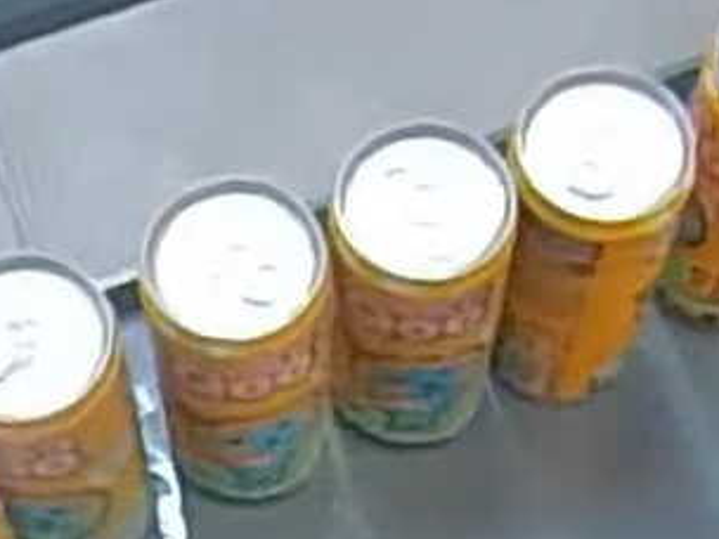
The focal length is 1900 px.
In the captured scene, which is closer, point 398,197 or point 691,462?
point 398,197

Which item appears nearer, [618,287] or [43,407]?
[43,407]

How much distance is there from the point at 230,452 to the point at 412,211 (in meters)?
0.11

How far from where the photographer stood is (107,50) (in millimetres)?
673

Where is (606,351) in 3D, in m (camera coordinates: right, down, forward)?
(0.085, 0.028, 0.657)

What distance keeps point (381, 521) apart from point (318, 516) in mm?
24

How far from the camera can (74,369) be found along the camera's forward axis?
54.5 cm

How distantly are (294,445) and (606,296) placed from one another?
0.12 meters

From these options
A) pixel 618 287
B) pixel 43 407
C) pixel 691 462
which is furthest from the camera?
pixel 691 462

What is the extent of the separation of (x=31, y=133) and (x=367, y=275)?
17.6cm

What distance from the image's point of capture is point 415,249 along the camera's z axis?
1.866ft

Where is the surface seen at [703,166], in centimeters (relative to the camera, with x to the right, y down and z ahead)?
(11.0, -3.3, 60.9)

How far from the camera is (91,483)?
58.5 cm

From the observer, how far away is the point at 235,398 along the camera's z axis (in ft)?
1.93

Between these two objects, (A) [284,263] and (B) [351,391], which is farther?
(B) [351,391]

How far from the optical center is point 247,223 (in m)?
0.56

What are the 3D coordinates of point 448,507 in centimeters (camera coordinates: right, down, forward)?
(3.2, 8.7, 69.4)

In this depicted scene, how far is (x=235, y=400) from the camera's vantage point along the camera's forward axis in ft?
1.94

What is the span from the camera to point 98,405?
21.56 inches

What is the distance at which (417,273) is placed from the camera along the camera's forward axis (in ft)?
1.86

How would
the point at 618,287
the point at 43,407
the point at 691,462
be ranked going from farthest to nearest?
the point at 691,462
the point at 618,287
the point at 43,407

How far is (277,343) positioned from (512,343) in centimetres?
12.6

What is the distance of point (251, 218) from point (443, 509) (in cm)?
17.4
